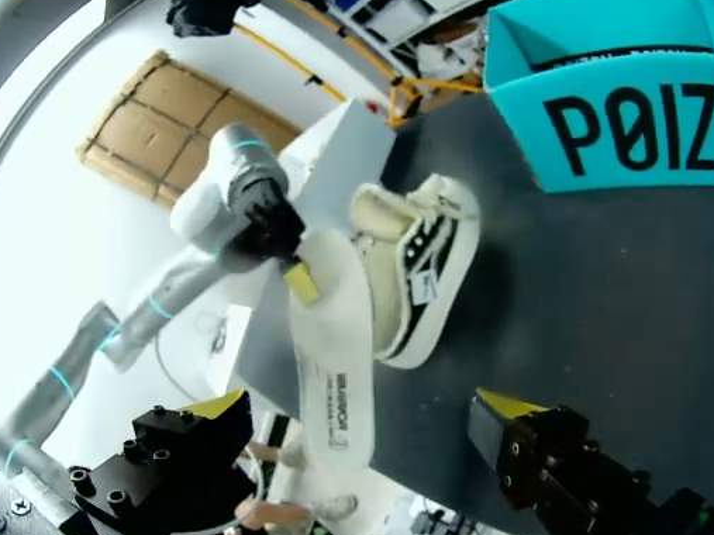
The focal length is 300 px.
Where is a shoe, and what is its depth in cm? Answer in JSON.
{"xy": [416, 240], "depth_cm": 30.4}
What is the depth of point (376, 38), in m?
1.735
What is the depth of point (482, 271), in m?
0.330
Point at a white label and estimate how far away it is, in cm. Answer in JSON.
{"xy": [423, 282], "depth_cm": 31.8}
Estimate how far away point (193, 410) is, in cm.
7.6
